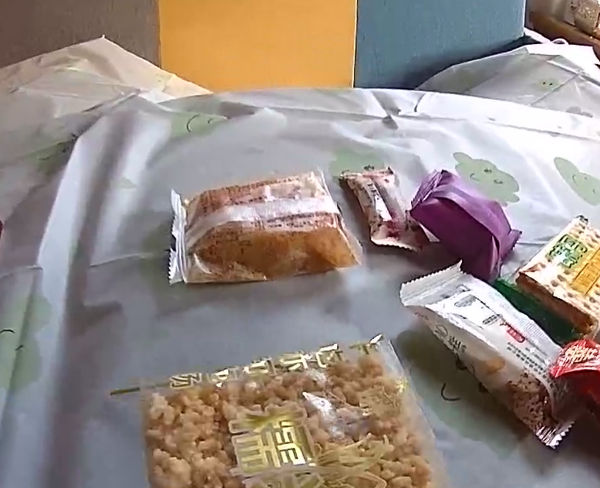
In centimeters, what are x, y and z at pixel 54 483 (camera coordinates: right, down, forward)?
(-9.1, 8.0, 13.9)

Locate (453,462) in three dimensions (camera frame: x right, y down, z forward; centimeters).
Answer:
(5.5, 7.6, 14.9)

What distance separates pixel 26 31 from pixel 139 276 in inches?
35.47

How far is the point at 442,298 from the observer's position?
19.8 centimetres

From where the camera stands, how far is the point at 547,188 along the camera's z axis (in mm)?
324

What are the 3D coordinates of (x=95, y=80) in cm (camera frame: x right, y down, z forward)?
(-24.4, -21.2, 52.0)

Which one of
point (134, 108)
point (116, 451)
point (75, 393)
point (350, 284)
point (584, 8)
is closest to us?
point (116, 451)

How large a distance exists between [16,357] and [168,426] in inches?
4.99

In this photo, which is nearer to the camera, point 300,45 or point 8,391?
point 8,391

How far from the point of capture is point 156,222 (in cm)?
25.7

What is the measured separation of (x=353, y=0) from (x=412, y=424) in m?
0.921

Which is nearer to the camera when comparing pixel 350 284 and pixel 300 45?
pixel 350 284

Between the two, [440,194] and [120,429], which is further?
[440,194]

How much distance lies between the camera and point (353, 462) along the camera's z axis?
3.79 inches

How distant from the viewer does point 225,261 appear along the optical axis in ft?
0.705

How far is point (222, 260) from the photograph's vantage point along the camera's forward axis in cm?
21.5

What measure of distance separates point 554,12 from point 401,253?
4.416 ft

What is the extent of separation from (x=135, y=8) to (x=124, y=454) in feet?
2.974

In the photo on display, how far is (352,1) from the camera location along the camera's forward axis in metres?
0.852

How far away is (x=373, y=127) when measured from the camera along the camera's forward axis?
1.212 feet

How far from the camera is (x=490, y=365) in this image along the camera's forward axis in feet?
0.570

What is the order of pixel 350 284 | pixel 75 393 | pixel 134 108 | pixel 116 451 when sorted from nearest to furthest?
pixel 116 451 < pixel 75 393 < pixel 350 284 < pixel 134 108

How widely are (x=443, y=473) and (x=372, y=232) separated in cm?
16.2
